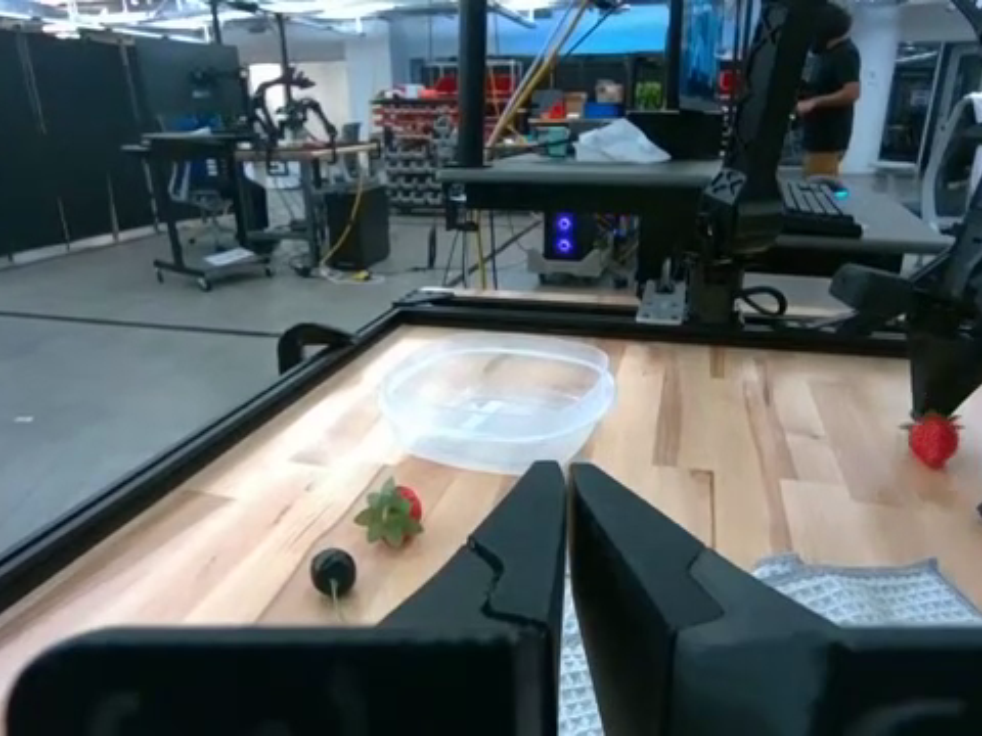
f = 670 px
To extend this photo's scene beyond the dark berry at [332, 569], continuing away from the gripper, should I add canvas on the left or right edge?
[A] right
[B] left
[B] left
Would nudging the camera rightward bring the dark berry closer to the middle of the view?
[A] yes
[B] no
[B] no
